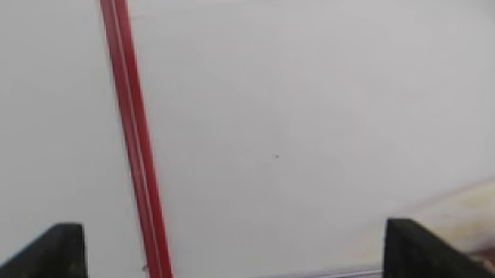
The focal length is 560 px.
left/right shift for the red strip = left 1.6 inches
the red strip forward separation from the gripper tips along the gripper's pointing direction = 4.9 inches
